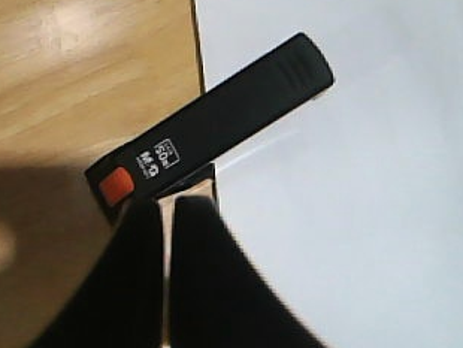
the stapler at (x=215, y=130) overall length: 14.6 centimeters
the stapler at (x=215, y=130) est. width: 3.2 centimeters
